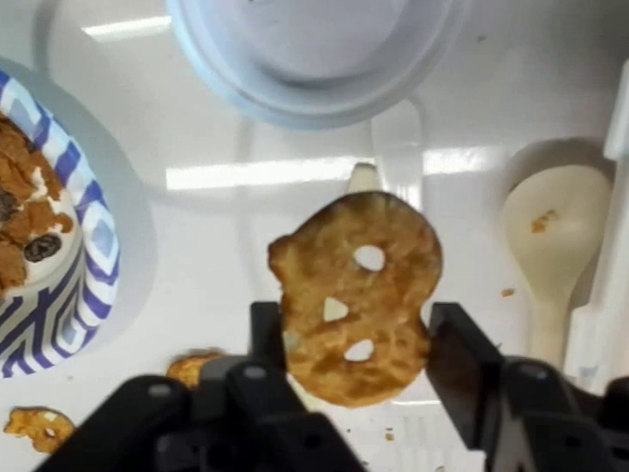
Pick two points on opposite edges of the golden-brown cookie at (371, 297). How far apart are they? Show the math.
Actual size ≈ 4.0 cm
Endpoints: (281, 313), (436, 286)
Size in pixels = √((436 - 281)² + (313 - 286)²) = 157 px
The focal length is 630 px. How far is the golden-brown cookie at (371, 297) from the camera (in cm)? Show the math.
Depth = focal length · actual size / size in pixels = 630 · 4.0 / 157 = 16.1 cm
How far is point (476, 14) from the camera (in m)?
0.200
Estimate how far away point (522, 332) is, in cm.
26.1
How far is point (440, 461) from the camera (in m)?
0.307
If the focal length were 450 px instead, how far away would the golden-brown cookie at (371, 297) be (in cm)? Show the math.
Depth = focal length · actual size / size in pixels = 450 · 4.0 / 157 = 11.5 cm
